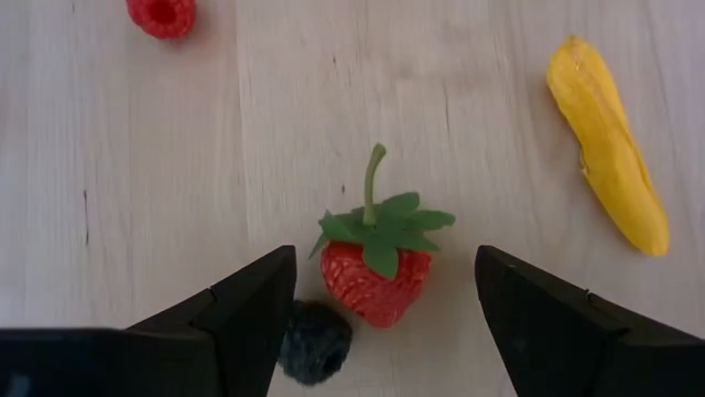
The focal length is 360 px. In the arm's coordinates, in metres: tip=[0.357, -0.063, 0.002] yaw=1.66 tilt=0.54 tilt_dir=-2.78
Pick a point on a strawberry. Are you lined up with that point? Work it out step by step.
Strawberry: at (375, 270)
Where the gripper would land: (388, 264)
Gap right in the image ≈ -0.002 m
Gap up in the image ≈ -0.002 m
Image right, in the arm's axes = (cos(yaw), sin(yaw)) = (cos(1.66), sin(1.66)) = (-0.089, 0.996)
Image up, in the arm's axes = (-sin(yaw), cos(yaw)) = (-0.996, -0.089)
Move = gap right × image right + gap up × image up = -0.002 × (-0.089, 0.996) + (-0.002) × (-0.996, -0.089) = (0.002, -0.002) m
Target = tip + move = (0.357, -0.063) + (0.002, -0.002) = (0.359, -0.065) m
Distance to move = √(0.002² + (-0.002)²) = 0.003 m
Lined up (within 0.02 m)? 0.003 < 0.02, so yes
